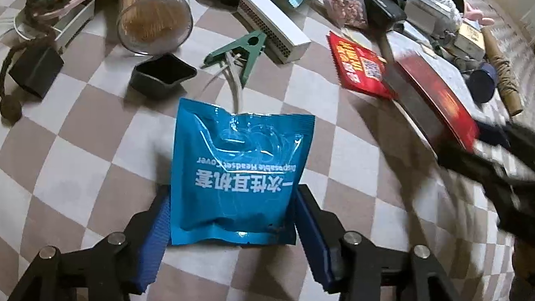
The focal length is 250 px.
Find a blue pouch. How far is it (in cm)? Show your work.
Position in the image: (239, 169)
Edge pixels: (170, 170), (295, 187)
Size in pixels = √((295 - 170)² + (187 - 170)²) = 126 px
True size ≈ 5.5 cm
Depth = focal length · true size / size in pixels = 250 · 5.5 / 126 = 10.9 cm
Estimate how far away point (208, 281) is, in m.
0.103
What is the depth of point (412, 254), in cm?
6.0
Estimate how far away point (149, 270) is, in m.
0.071
